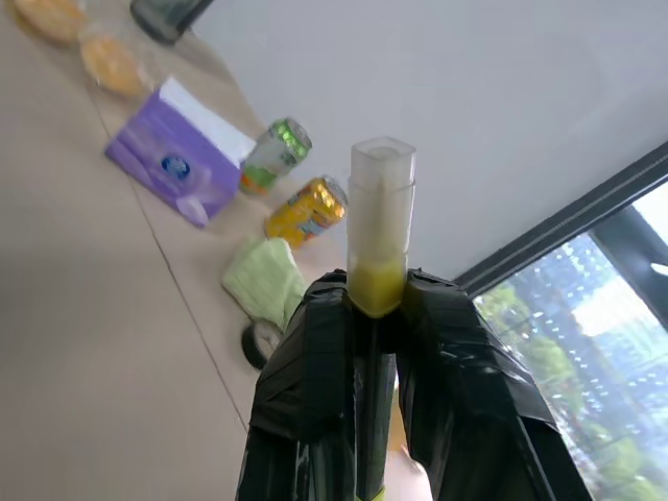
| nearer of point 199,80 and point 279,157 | Point 279,157 |
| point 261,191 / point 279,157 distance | 5.5 centimetres |
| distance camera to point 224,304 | 38.2 centimetres |
